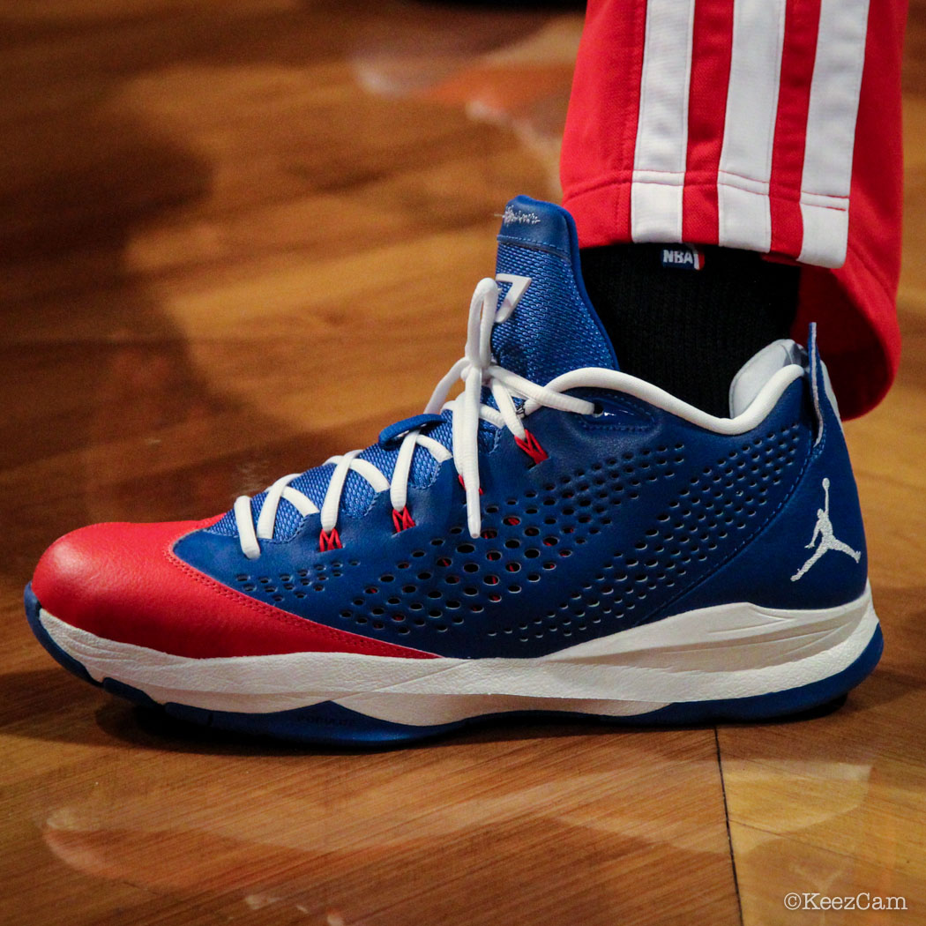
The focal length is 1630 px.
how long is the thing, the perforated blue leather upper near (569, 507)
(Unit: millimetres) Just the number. 240
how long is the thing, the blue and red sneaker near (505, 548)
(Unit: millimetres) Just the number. 302
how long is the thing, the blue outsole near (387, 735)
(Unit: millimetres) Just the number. 295
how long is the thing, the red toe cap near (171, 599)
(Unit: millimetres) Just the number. 145
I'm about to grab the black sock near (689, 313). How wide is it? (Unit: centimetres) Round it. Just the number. 7
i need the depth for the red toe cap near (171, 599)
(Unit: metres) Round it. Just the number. 0.59
